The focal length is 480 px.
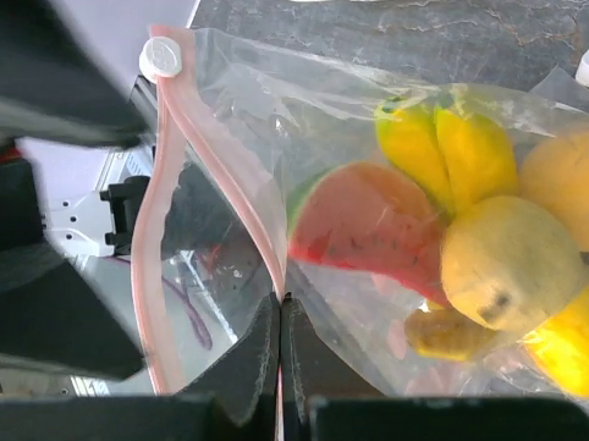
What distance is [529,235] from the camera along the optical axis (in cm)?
26.0

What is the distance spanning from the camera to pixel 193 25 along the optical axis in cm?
67.4

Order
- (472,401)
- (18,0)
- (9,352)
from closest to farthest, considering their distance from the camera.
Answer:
(472,401)
(18,0)
(9,352)

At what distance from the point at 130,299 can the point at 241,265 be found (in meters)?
0.286

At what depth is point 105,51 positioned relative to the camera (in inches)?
28.22

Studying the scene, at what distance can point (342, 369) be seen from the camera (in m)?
0.089

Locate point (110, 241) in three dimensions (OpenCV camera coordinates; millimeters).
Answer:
(-189, 22, 488)

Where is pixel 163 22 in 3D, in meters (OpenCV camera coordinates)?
(-0.201, -0.302, 0.738)

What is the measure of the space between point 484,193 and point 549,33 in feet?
0.528

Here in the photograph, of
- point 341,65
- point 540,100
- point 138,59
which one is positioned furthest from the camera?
point 138,59

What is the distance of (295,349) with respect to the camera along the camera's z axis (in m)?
0.098

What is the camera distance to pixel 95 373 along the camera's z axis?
0.154m

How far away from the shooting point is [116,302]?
2.638 feet

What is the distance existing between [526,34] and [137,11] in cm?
55.2

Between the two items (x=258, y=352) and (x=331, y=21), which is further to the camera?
(x=331, y=21)

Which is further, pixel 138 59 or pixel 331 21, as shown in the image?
pixel 138 59

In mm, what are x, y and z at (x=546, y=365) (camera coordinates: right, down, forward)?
(159, 92, 298)

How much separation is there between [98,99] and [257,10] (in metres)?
0.529

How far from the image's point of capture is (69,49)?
0.114m

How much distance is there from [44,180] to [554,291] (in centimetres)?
78.4

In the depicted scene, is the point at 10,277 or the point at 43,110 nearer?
the point at 43,110

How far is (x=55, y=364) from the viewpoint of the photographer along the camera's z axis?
15.3 cm

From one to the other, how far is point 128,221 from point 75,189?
40.9 centimetres
